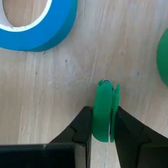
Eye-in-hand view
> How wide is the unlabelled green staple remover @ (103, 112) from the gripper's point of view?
about 1.4 centimeters
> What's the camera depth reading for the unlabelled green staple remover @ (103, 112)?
about 9.0 centimeters
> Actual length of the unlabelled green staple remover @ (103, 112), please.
about 3.8 centimeters
